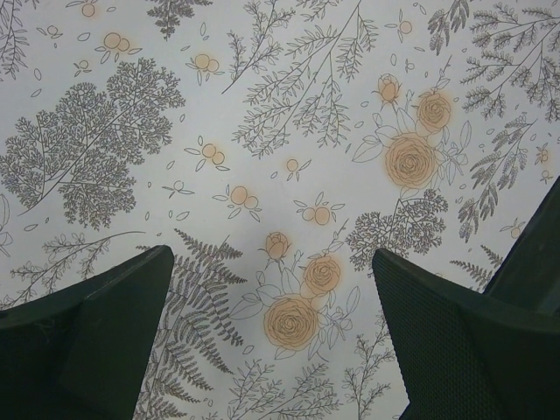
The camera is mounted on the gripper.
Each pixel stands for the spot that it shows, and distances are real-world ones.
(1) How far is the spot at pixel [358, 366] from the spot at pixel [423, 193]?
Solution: I'd say 0.138 metres.
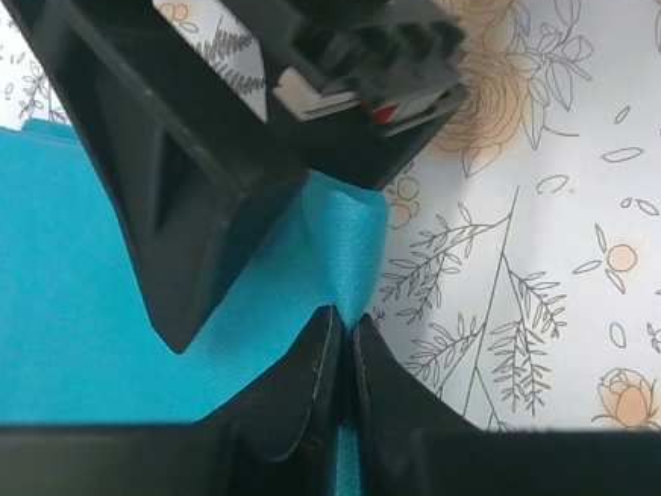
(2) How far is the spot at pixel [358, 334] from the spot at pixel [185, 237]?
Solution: I'd say 0.048 metres.
